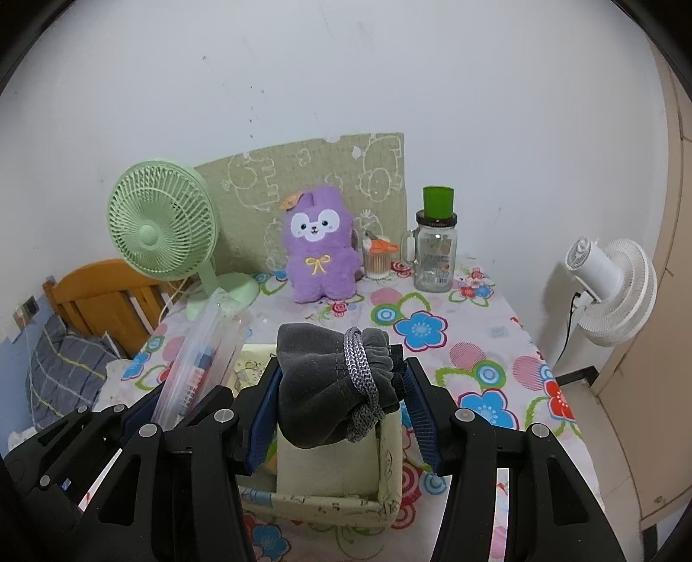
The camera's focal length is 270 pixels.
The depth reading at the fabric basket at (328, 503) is 128 mm.
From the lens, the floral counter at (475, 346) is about 349 mm away.
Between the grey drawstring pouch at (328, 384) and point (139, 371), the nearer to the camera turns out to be the grey drawstring pouch at (328, 384).
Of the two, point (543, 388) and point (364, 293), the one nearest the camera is point (543, 388).
